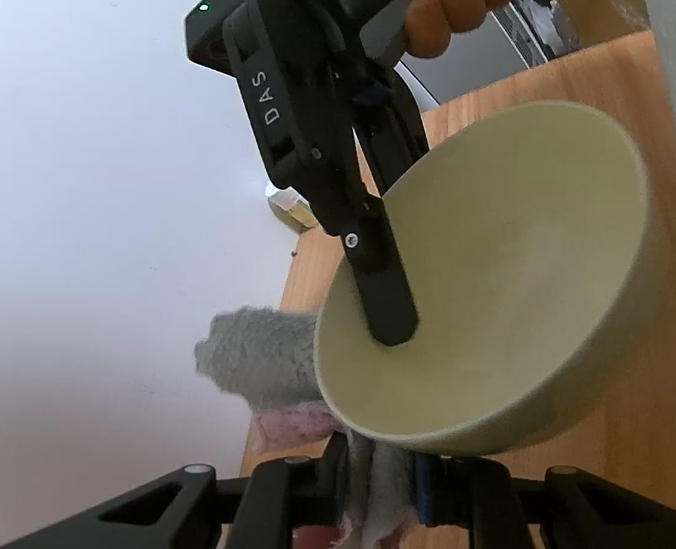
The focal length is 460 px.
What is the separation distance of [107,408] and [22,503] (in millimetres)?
142

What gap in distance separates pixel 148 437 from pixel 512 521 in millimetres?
466

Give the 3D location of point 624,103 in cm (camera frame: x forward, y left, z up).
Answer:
(38.7, -29.4, 19.4)

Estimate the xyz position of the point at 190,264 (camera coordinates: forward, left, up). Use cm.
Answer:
(53.3, 17.9, 1.5)

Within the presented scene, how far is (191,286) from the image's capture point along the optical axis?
0.530 metres

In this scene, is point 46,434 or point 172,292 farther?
point 172,292

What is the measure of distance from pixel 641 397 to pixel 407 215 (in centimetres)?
22.6

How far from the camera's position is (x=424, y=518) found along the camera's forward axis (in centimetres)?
9.5

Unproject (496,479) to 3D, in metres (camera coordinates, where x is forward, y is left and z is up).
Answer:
(0.087, -0.034, -0.044)

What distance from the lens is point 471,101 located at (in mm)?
583

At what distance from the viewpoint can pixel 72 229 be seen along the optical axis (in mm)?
427

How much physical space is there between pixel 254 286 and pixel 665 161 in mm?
506

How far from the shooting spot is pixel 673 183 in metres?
0.306

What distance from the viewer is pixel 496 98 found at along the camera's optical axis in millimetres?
549

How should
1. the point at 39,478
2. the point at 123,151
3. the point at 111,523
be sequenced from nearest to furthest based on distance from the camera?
the point at 111,523
the point at 39,478
the point at 123,151

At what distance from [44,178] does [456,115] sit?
522 mm

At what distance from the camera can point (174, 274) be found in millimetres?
513

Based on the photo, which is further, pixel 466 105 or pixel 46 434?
pixel 466 105

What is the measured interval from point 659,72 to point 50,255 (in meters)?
0.674

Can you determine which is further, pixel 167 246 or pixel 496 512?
pixel 167 246

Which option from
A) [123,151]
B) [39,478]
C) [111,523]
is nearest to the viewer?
[111,523]

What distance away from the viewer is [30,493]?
1.097ft

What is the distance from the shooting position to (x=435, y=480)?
9.9 cm
